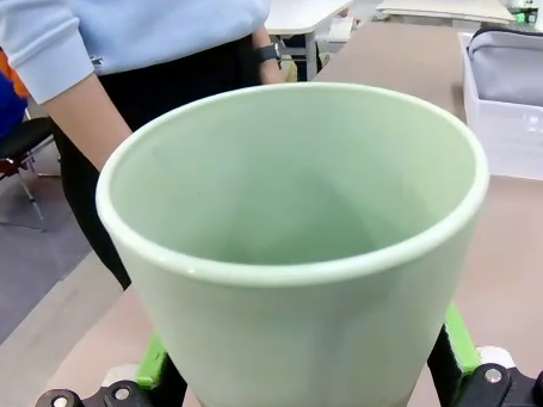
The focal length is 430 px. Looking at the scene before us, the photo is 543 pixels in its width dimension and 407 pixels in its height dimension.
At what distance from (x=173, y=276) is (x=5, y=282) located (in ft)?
6.108

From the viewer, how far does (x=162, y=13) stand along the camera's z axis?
1.425ft

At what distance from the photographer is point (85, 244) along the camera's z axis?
1733mm

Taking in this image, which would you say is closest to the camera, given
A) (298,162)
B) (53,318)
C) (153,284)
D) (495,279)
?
(153,284)

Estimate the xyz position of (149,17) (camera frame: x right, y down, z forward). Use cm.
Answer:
(-13.3, -20.1, 42.8)

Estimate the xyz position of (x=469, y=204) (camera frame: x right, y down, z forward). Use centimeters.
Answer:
(3.6, 0.1, 7.4)

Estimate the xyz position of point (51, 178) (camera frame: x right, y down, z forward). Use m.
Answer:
(-1.258, -0.132, 2.260)

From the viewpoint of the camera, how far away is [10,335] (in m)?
1.288

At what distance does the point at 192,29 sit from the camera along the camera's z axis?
0.459 metres

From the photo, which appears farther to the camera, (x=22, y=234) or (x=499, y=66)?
(x=22, y=234)

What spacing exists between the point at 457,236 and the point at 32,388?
1.405 m

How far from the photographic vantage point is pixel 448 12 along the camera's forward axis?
1546mm

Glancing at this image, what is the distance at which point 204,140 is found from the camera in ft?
0.396

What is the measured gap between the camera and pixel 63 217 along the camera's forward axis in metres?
1.909

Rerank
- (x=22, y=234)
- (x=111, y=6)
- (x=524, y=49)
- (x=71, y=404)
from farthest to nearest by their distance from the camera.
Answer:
(x=22, y=234), (x=524, y=49), (x=111, y=6), (x=71, y=404)

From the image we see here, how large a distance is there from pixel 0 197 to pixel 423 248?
2.591 m

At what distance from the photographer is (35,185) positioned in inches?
86.44

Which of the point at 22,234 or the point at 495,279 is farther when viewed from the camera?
the point at 22,234

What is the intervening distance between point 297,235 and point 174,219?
0.045 metres

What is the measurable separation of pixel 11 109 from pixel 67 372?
2.154 metres

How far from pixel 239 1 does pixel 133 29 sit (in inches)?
5.53

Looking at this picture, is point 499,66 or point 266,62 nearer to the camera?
point 499,66

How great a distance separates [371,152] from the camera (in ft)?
0.408
